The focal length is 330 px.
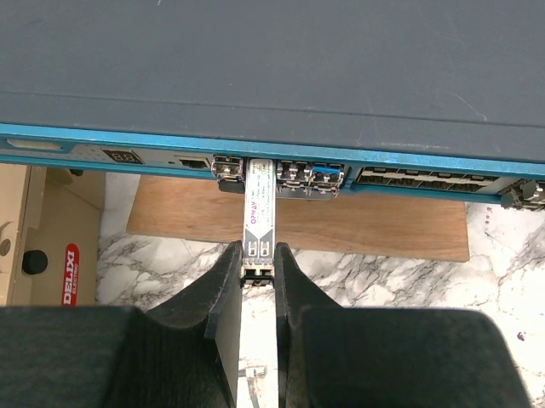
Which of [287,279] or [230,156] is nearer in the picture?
[287,279]

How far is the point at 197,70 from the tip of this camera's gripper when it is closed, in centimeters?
8.5

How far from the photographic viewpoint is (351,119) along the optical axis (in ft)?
0.46

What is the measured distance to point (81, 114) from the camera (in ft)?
0.48

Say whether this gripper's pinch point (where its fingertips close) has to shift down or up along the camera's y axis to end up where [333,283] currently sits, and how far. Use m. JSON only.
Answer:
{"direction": "down", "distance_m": 0.075}

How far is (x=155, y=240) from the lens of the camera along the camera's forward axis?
0.45 m

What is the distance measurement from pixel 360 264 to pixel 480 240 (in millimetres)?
154

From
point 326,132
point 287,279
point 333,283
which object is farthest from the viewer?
point 333,283

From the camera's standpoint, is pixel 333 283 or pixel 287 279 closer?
pixel 287 279

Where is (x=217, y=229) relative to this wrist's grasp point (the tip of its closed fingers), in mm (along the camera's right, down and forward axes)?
(-69, 9, 290)

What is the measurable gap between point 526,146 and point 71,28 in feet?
0.69

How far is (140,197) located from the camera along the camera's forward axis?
0.46 m

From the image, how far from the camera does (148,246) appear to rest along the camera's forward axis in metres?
0.45

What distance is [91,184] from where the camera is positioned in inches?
17.41

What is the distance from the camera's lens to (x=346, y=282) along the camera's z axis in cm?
41.3

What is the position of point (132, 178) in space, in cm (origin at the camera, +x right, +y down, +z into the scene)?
(-21.0, -4.3, 48.9)

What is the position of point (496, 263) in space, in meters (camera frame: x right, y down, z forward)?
(0.271, 0.068, 0.406)

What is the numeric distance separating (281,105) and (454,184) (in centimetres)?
9.2

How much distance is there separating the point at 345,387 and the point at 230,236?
0.41 m

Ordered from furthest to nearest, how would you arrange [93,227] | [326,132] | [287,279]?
1. [93,227]
2. [326,132]
3. [287,279]

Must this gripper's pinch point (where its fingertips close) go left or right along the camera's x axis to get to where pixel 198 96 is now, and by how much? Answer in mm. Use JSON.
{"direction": "left", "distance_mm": 27}

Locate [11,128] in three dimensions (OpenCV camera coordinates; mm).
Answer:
(-117, -35, 146)

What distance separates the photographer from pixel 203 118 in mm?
142

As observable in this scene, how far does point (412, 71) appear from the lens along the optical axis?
5.66 inches

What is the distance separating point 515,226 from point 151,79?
18.04 inches

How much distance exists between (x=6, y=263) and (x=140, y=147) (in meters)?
0.21

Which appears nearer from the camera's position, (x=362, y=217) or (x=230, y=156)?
(x=230, y=156)
